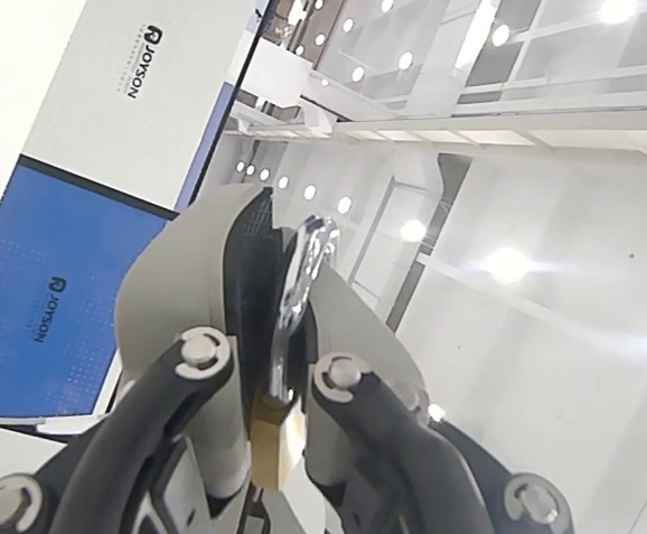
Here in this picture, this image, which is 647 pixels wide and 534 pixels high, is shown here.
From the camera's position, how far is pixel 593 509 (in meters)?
7.018

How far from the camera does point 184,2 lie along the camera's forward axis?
105.23 inches

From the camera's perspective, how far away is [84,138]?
270.7 centimetres

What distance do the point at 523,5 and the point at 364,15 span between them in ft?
15.278

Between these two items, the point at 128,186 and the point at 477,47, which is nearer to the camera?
the point at 128,186

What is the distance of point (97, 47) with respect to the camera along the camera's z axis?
2.607 m

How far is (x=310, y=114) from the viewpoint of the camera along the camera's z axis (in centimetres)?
1270.9

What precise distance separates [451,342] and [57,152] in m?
8.183

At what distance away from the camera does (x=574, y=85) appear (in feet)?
28.486

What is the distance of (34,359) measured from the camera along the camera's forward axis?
9.526 feet

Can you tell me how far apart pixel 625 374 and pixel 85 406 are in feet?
22.111

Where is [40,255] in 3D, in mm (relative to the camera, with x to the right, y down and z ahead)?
(-1528, -59, 2778)

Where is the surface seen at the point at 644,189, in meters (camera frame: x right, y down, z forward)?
(4.453, -1.075, 7.601)

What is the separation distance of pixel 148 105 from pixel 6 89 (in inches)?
101.73

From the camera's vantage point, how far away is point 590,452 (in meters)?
7.249

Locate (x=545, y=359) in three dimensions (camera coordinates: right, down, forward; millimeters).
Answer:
(3267, 1362, 8144)

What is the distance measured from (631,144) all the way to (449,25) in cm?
543.2

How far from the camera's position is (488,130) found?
8745 millimetres

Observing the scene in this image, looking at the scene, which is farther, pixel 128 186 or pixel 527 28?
pixel 527 28

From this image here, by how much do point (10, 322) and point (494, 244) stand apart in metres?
8.307
